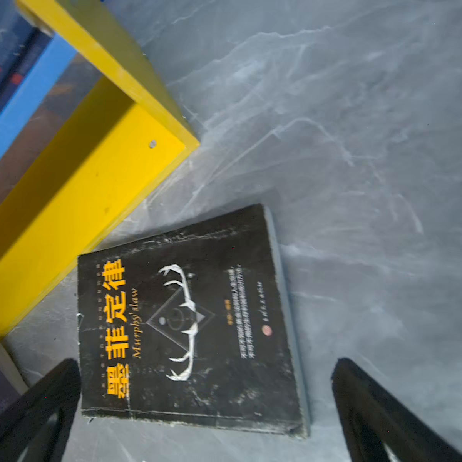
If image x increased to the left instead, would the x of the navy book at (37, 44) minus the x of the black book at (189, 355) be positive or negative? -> positive
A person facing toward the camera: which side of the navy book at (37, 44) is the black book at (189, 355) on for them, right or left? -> left
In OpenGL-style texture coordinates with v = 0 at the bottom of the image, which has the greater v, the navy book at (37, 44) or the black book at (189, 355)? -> the navy book
